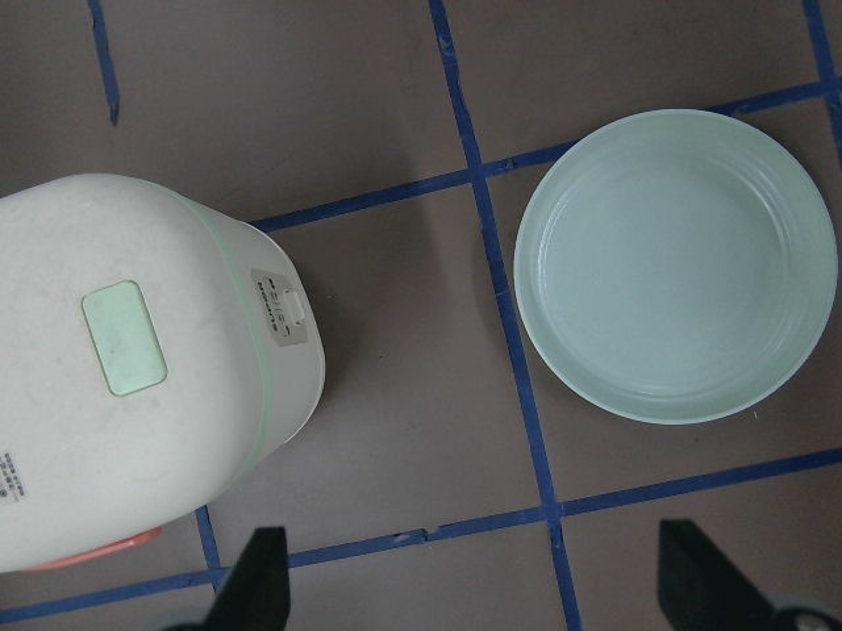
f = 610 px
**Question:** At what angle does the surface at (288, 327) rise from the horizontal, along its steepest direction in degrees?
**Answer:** 88

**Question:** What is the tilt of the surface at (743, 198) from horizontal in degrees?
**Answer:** 13

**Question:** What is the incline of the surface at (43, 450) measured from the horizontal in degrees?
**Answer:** 3

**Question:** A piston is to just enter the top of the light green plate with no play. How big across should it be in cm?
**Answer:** 19.0

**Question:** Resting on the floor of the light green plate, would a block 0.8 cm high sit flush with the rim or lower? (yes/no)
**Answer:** yes

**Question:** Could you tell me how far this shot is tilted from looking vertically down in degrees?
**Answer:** 6

